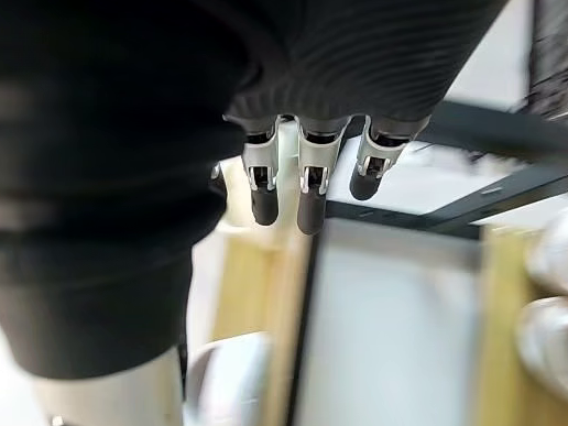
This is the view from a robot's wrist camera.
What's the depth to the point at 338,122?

approx. 4.2 inches

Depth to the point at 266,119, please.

approx. 4.0 inches

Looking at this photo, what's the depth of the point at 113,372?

approx. 2.3 inches

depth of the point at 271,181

approx. 6.1 inches

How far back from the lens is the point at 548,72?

approx. 41.4 inches

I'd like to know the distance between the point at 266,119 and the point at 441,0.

approx. 2.3 inches

